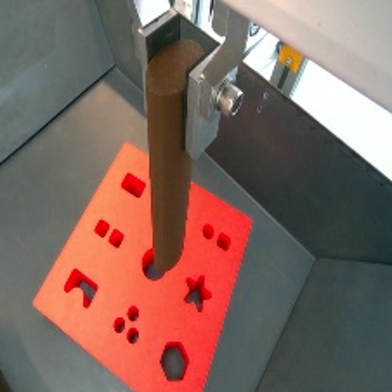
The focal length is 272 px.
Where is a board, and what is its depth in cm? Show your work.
Location: (141, 254)
Endpoints: (73, 232), (223, 319)
Apparent span = √((223 - 73)² + (319 - 232)²) = 173 px
Physical span ≈ 22.8 cm
Depth = focal length · physical span / apparent span = 272 · 22.8 / 173 = 35.8 cm
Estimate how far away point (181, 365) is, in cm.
36.5
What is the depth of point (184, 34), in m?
0.453
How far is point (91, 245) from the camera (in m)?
0.386
